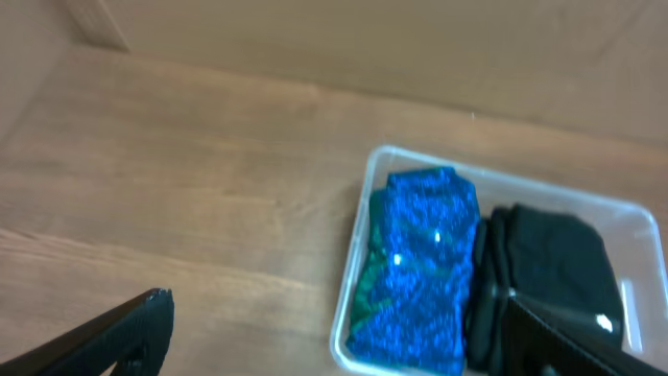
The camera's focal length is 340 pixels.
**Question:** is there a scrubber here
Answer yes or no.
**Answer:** No.

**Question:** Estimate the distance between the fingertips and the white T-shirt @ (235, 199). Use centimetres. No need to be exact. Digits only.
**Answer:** No white T-shirt visible.

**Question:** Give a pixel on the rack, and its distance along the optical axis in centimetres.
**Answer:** No rack in view.

**Question:** From the tips of the fingers, how far forward along the approach axis is the container @ (353, 260) in centimetres? No need to be exact. Digits only.
**Answer:** 25

